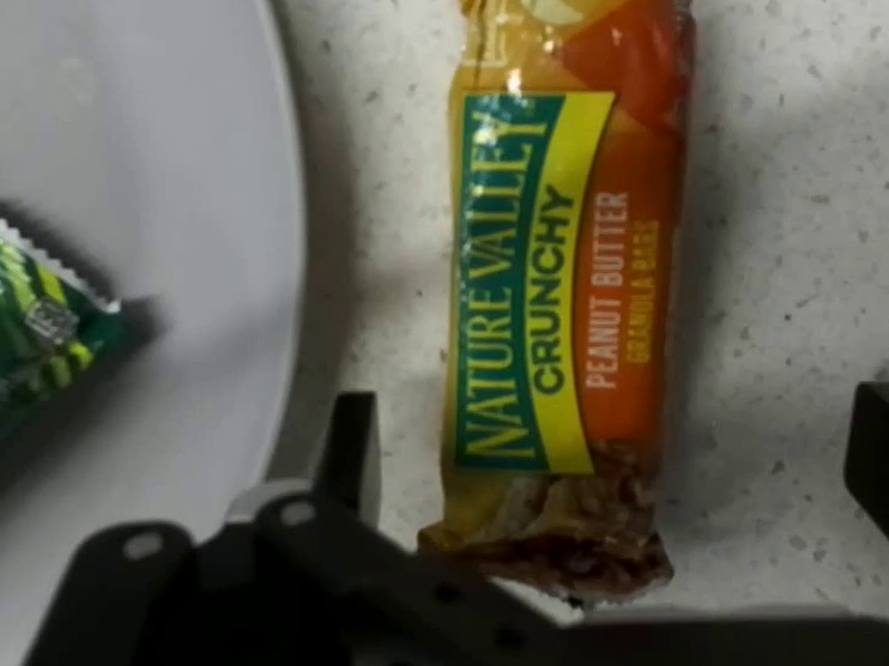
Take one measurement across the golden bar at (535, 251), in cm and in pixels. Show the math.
Real size ≈ 3.8 cm
Edge pixels: (453, 248), (674, 258)
Apparent size = √((674 - 453)² + (258 - 248)²) = 221 px
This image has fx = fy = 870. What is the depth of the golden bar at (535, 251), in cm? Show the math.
Distance from the camera = focal length · real size / apparent size = 870 · 3.8 / 221 = 15.0 cm
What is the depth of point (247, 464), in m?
0.168
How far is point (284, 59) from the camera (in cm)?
16.5
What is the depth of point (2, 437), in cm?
16.2
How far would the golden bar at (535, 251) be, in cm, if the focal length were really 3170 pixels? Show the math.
Distance from the camera = focal length · real size / apparent size = 3170 · 3.8 / 221 = 54.5 cm
